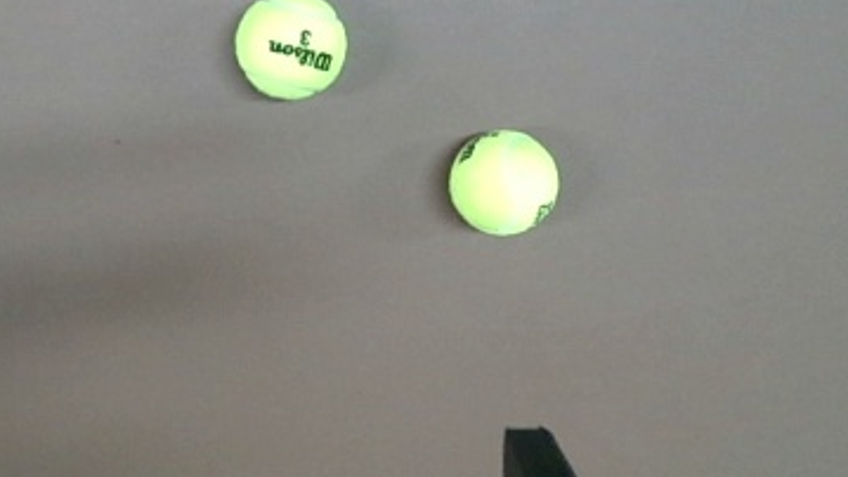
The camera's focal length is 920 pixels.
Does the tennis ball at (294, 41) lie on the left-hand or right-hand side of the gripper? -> right
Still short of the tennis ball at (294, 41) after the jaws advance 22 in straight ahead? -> no
